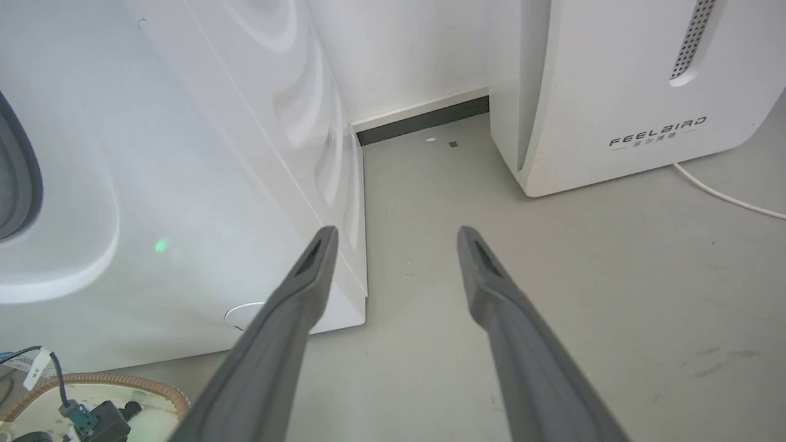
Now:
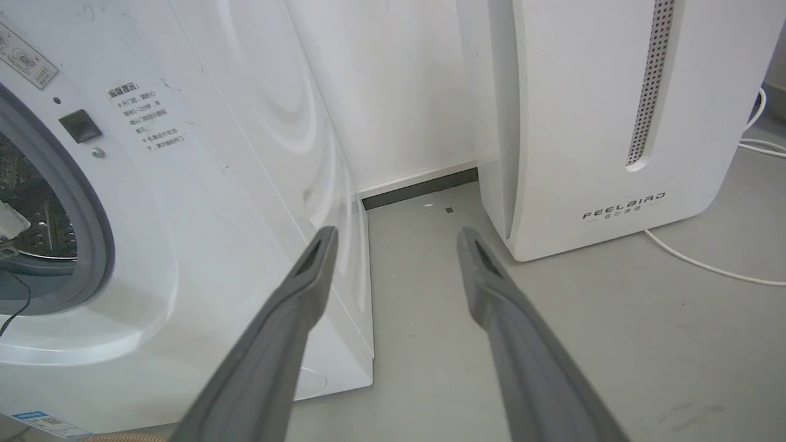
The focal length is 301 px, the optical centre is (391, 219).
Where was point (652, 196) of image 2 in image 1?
[691, 121]
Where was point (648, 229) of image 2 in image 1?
[678, 163]
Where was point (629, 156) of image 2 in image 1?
[674, 68]
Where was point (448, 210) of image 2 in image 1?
[452, 144]
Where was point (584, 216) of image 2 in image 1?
[611, 143]
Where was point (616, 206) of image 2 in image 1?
[649, 131]
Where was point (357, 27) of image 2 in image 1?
out of view
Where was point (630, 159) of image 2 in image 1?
[674, 72]
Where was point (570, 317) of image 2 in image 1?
[585, 256]
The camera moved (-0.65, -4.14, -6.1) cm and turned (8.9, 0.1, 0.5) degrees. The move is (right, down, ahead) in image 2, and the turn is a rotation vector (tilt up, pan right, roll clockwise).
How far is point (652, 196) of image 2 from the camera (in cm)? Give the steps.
Same point in image 1: (691, 121)
Lens distortion: too large to triangulate
Estimated depth ≈ 50.3 cm
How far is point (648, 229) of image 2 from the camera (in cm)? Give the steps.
Same point in image 1: (678, 163)
Lens distortion: too large to triangulate
Estimated depth ≈ 57.2 cm
